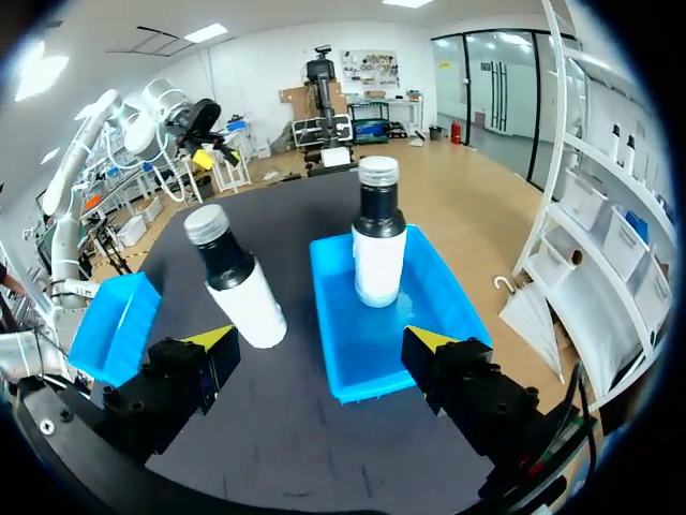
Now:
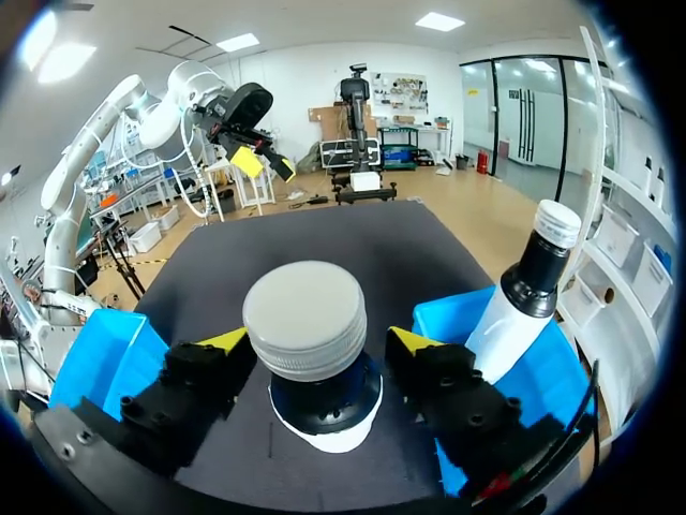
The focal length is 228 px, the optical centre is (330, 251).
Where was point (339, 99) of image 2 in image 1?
[306, 80]
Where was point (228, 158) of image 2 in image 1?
[191, 157]
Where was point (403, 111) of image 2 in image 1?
[374, 86]
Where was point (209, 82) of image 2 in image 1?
[175, 99]
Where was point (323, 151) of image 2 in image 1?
[295, 131]
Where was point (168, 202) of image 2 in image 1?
[150, 194]
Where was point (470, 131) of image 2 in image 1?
[443, 103]
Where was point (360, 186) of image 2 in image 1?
[330, 161]
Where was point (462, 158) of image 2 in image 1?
[435, 129]
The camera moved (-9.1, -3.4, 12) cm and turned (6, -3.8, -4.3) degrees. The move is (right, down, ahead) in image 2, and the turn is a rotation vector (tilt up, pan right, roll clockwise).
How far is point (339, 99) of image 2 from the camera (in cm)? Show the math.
In image 1: (306, 80)
Lens distortion: too large to triangulate
Estimated depth ≈ 340.4 cm
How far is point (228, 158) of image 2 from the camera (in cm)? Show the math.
In image 1: (191, 157)
Lens distortion: too large to triangulate
Estimated depth ≈ 25.1 cm
